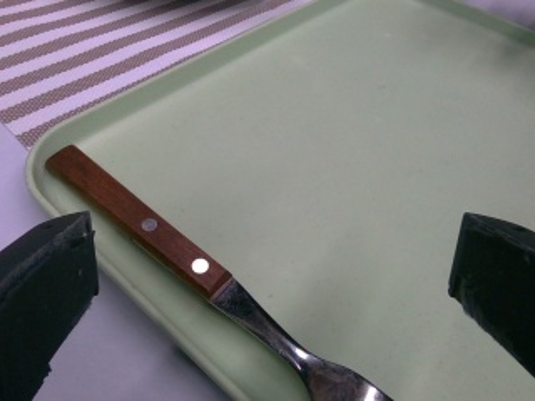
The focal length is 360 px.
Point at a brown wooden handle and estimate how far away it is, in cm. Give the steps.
Location: (152, 233)
Edges: (128, 233), (149, 207)
Apparent size = √((149 − 128)² + (233 − 207)²) = 33 px
Physical size ≈ 1.3 cm
Distance = focal length × physical size / apparent size = 360 × 1.3 / 33 = 14.2 cm
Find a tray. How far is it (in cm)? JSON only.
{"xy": [385, 116], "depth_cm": 22.7}
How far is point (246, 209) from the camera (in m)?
0.17
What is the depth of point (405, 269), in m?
0.16
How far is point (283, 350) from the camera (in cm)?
13.0
